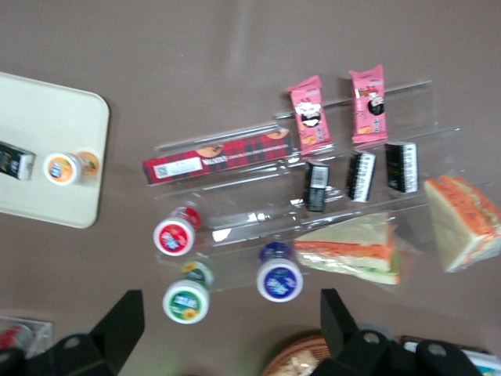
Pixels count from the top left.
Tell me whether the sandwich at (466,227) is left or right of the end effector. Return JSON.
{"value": "right"}

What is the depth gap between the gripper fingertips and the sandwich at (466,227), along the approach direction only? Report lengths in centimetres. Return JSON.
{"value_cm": 20.7}

